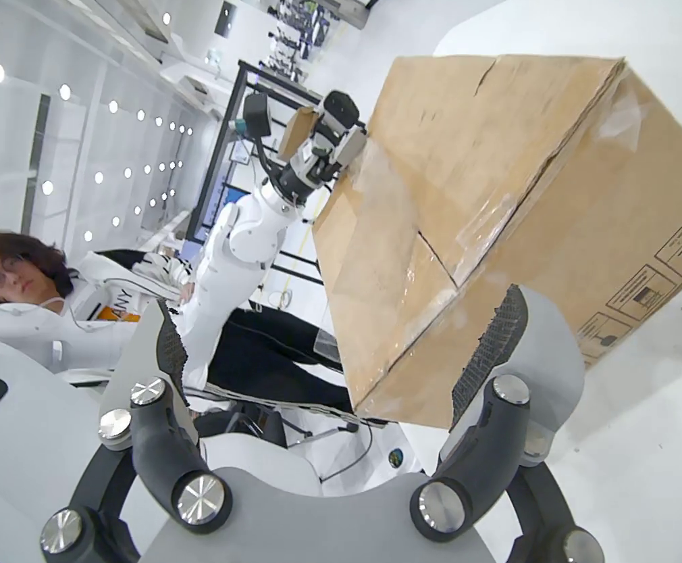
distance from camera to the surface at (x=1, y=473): 284 millimeters
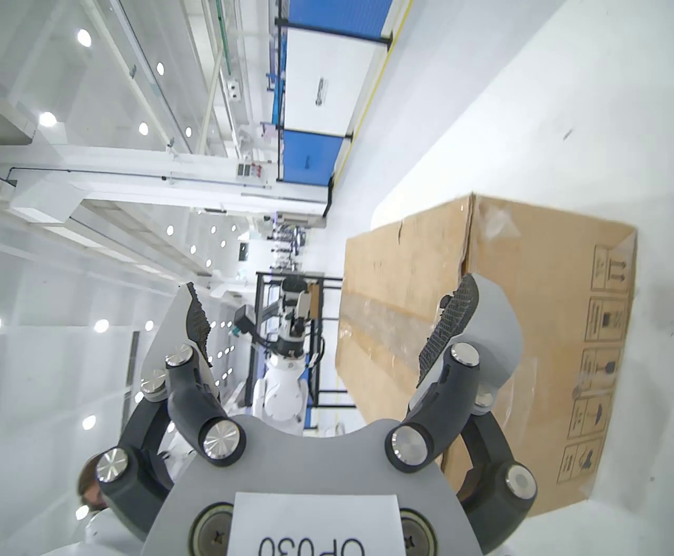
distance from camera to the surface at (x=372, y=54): 2590 millimeters
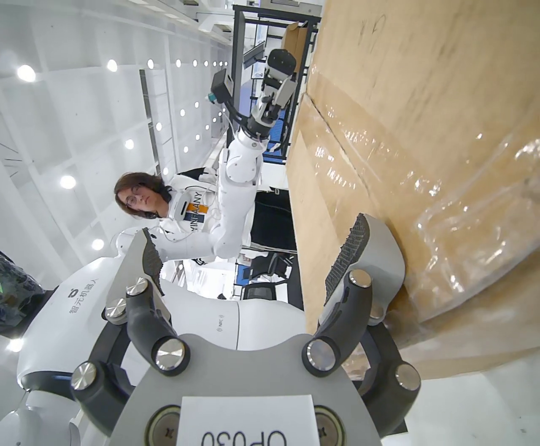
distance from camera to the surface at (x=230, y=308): 486 millimeters
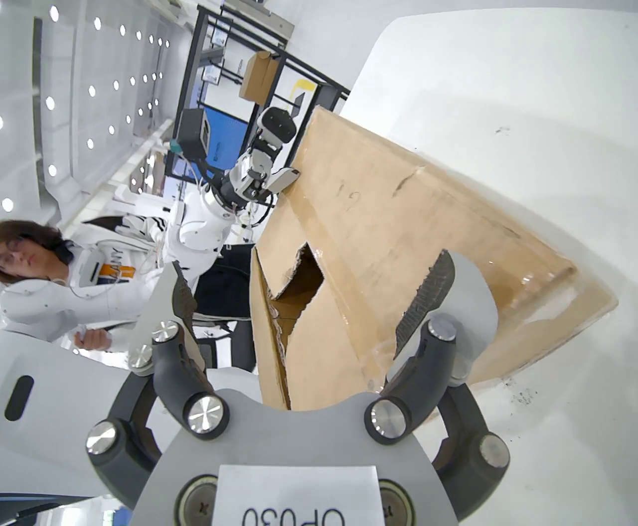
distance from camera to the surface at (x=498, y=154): 243 millimeters
